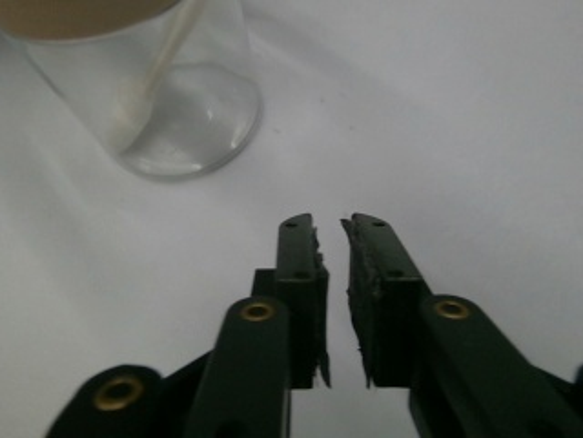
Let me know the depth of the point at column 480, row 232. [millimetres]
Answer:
Approximately 150 millimetres
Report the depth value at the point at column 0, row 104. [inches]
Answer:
Approximately 8.3 inches
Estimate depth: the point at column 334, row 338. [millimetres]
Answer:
Approximately 137 millimetres
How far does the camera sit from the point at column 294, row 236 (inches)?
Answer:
Approximately 3.5 inches
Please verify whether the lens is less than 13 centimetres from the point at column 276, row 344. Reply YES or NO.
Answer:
YES
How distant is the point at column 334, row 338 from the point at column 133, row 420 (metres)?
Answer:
Approximately 0.093 metres
